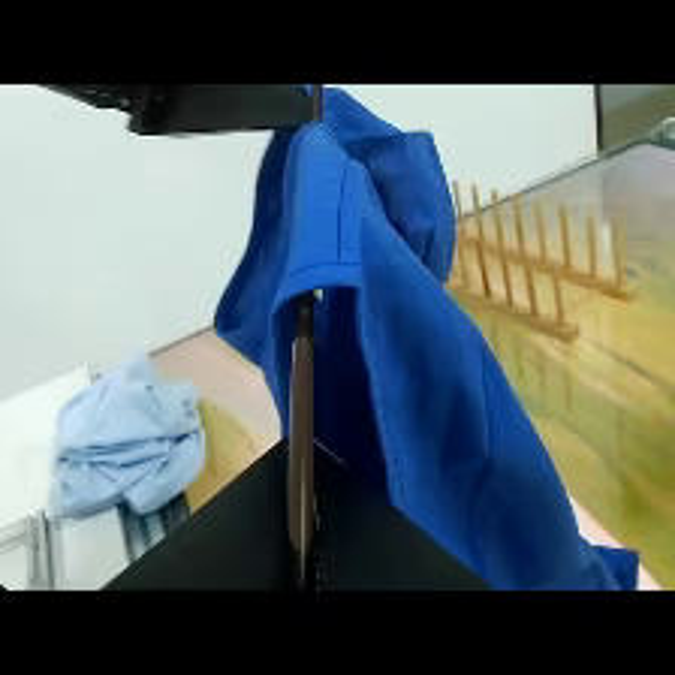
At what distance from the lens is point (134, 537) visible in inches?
30.06

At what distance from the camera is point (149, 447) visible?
815 mm

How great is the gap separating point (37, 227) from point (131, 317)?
0.645ft

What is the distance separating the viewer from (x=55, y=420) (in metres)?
1.01

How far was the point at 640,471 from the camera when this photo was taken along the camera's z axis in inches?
25.12

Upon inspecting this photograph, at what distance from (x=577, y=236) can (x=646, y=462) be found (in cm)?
47.4

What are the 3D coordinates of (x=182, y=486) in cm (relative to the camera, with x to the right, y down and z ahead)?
(-12.9, 13.3, 80.9)

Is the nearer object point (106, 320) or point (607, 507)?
point (607, 507)

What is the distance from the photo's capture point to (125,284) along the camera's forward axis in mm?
1083

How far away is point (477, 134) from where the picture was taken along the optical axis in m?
1.17

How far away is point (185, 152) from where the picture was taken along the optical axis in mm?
1019

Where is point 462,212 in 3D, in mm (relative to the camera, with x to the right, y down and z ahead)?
(291, -276, 1189)

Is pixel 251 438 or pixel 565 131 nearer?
pixel 251 438

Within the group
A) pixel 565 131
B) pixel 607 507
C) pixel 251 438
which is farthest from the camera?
pixel 565 131

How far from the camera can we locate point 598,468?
656mm

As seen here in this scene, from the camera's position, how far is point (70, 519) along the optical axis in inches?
31.81

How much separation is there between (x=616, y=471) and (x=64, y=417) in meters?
0.66

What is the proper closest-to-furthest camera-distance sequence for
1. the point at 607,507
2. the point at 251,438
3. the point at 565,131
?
the point at 607,507, the point at 251,438, the point at 565,131

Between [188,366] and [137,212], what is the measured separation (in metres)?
0.24

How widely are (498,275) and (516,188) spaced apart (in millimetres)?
331

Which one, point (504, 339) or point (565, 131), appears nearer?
point (504, 339)

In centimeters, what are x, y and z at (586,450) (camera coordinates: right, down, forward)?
(28.7, 7.6, 67.9)

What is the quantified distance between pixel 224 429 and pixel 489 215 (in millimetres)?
599
